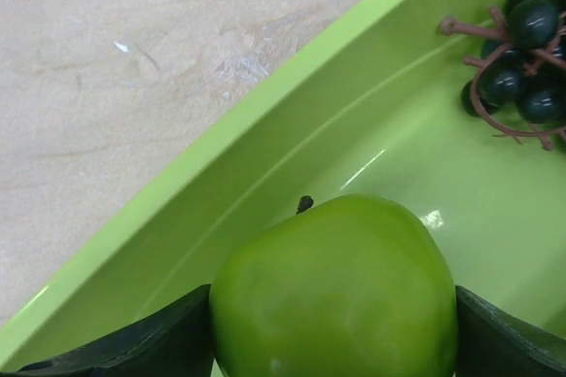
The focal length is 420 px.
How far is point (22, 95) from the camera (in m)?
0.205
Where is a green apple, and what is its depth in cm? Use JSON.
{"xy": [335, 295], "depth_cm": 10.4}
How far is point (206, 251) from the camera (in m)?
0.164
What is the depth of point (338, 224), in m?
0.114
